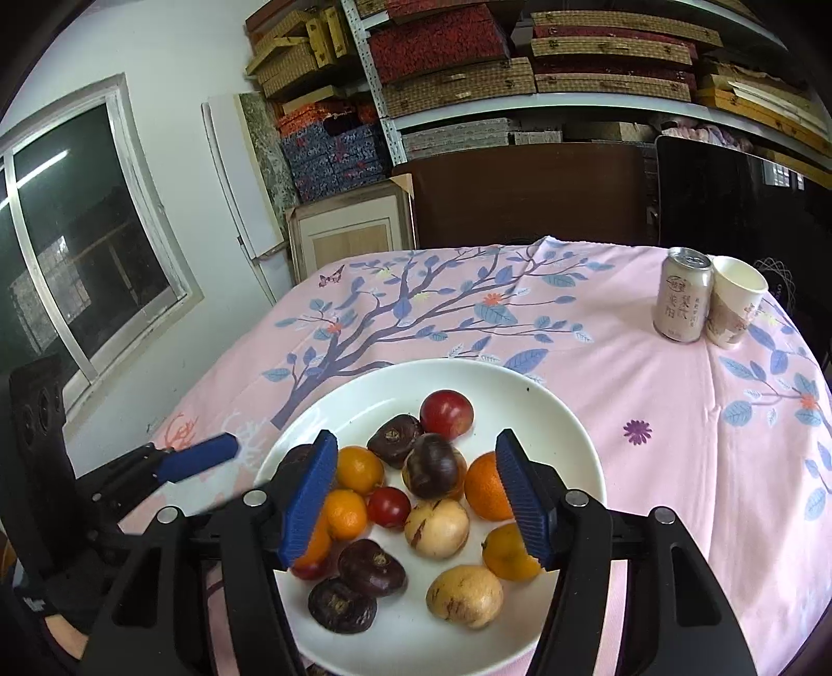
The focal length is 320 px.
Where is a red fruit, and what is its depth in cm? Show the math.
Position in the image: (446, 414)
Endpoints: (422, 404), (472, 423)
Span in the image = sqrt((472 - 422)^2 + (423 - 404)^2) = 53 px
True span ≈ 4.1 cm
Distance from the camera = focal length * true span / span in the image = 320 * 4.1 / 53 = 24.8 cm
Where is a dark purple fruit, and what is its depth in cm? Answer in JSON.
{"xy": [368, 569], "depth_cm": 15.1}
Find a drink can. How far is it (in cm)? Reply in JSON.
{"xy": [680, 313], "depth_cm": 24.7}
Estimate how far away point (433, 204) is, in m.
1.085
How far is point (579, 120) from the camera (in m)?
0.791
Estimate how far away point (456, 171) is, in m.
0.986
